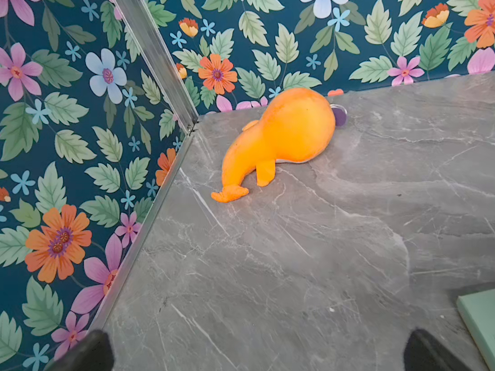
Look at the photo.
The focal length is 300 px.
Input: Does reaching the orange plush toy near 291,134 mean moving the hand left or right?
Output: right
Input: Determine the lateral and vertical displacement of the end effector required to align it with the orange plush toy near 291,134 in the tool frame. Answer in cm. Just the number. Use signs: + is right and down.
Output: 4.2, 7.0
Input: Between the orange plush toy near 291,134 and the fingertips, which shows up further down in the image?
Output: the fingertips
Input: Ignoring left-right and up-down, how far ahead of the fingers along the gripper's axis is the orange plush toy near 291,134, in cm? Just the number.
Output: 36.8
